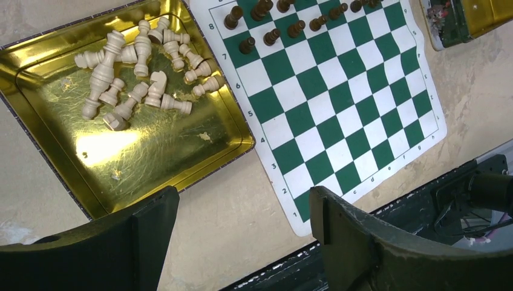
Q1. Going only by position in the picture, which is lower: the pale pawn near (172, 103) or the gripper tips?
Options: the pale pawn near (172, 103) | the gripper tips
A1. the gripper tips

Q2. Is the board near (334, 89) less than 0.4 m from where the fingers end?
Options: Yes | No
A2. Yes

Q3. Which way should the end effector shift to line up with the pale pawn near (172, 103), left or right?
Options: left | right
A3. left

